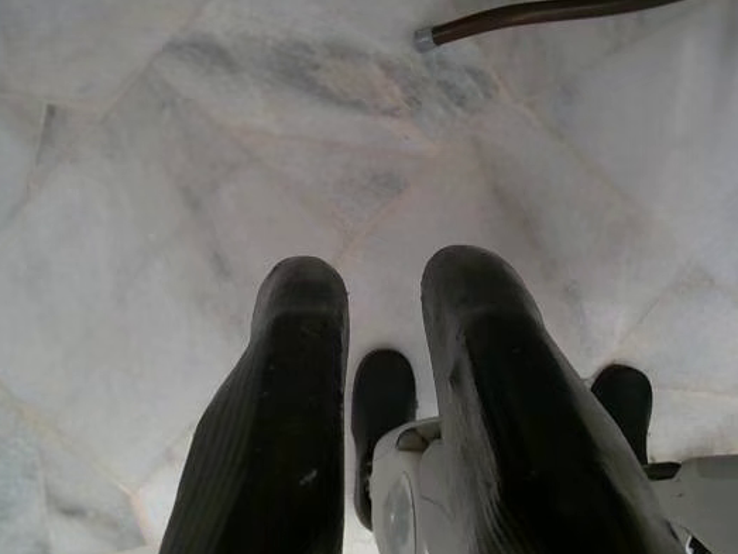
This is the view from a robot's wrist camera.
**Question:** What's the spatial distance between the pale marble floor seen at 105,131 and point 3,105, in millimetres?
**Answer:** About 121 mm

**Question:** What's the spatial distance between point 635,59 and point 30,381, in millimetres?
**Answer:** About 782 mm

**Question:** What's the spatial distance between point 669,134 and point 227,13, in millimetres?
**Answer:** About 529 mm

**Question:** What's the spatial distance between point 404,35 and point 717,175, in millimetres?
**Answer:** About 398 mm

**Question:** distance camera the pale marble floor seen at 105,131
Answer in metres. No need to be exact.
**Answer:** About 0.64 m

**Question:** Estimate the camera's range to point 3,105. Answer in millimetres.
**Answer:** About 633 mm

